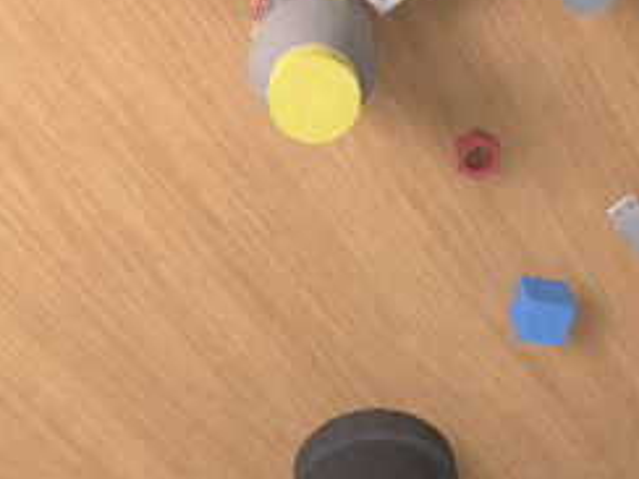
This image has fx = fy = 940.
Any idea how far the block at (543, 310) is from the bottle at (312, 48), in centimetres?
20.2 centimeters
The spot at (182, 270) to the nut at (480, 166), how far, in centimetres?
15.2 centimeters
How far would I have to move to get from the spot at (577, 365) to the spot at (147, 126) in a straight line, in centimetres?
25.0 centimeters
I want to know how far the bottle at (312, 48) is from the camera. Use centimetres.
30.2 centimeters
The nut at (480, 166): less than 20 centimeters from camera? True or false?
false
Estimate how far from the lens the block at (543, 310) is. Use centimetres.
44.4 centimeters
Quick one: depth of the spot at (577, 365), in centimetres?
48.9 centimeters
